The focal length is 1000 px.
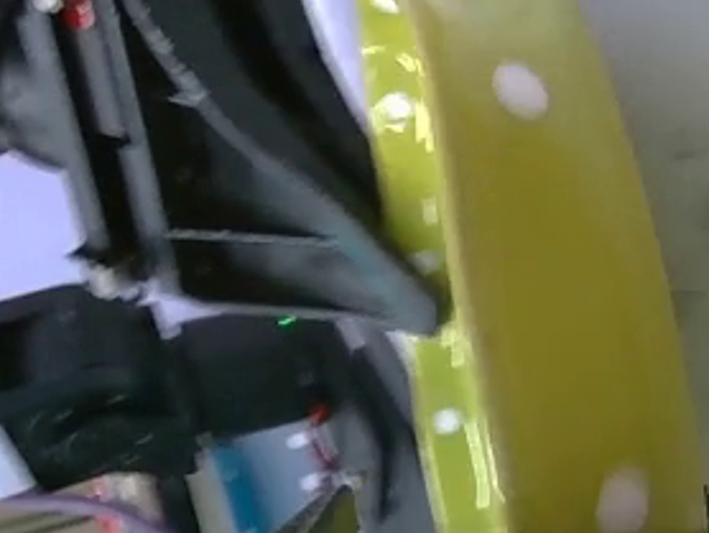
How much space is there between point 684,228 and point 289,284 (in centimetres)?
13.1

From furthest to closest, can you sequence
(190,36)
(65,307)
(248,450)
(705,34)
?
(248,450) > (65,307) > (190,36) > (705,34)

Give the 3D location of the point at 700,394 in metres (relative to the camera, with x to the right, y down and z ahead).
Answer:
(0.071, 0.026, 0.198)

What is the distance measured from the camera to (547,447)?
0.378 ft

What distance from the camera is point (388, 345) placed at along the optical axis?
1.362 ft

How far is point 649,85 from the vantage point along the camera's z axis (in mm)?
196

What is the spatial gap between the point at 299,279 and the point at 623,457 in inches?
7.00

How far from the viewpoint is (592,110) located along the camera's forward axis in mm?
134

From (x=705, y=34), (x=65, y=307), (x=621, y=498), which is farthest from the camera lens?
(x=65, y=307)

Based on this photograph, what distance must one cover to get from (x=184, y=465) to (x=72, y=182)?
0.710 feet

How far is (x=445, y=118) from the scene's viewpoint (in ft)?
0.411

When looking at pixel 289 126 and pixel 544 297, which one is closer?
pixel 544 297

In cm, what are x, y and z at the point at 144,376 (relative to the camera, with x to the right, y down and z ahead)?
(-9.0, 4.9, 45.6)

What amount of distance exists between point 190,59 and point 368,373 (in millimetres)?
216

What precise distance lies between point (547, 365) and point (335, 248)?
0.162 m

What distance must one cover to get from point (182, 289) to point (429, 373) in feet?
0.244

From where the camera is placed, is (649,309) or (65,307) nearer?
(649,309)

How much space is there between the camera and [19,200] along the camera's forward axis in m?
0.780

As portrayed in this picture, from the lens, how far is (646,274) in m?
0.128

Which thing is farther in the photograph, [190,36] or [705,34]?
[190,36]

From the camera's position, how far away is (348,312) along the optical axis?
0.935ft

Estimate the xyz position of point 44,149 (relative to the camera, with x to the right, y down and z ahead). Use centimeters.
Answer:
(-8.7, -3.3, 31.2)

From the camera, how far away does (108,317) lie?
1.541ft
